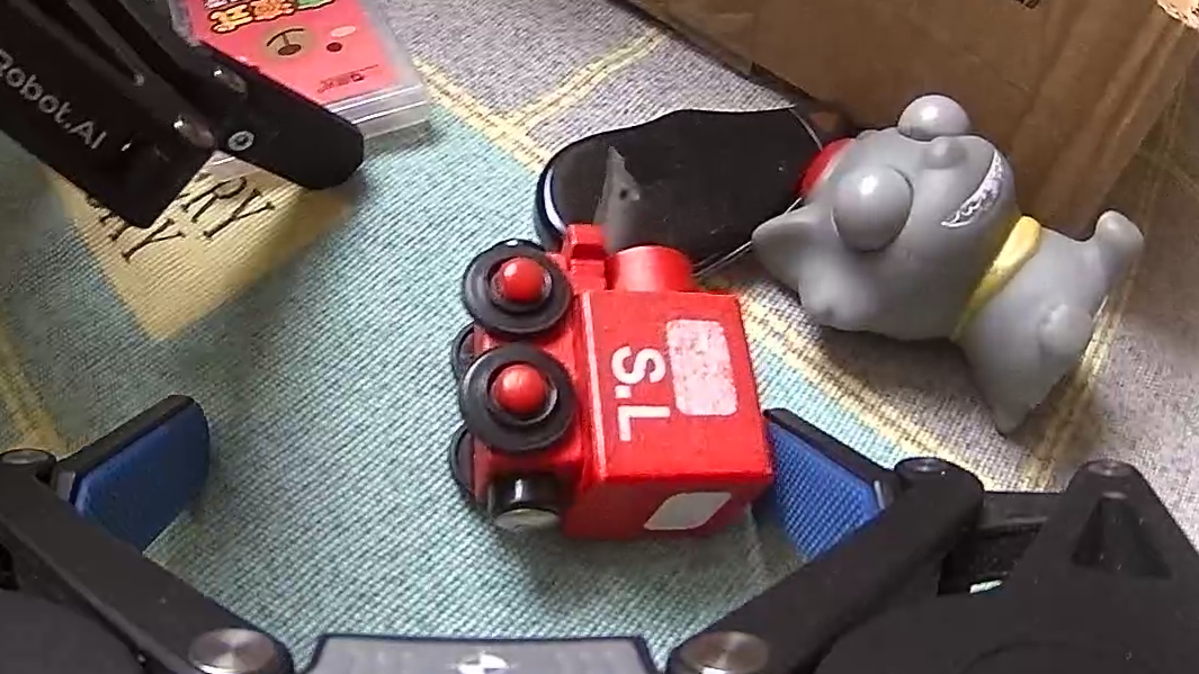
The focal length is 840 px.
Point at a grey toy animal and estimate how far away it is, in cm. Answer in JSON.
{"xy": [906, 239], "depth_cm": 14.4}
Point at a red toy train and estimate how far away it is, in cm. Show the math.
Location: (613, 416)
Endpoints: (458, 382), (754, 382)
Size in pixels = 754 - 458 = 296 px
Real size ≈ 4.8 cm
Depth = focal length · real size / size in pixels = 840 · 4.8 / 296 = 13.6 cm
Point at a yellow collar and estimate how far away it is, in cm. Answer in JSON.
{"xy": [1026, 233], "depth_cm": 14.2}
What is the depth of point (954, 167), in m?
0.14
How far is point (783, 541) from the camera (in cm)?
13.9
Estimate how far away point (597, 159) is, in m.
0.18
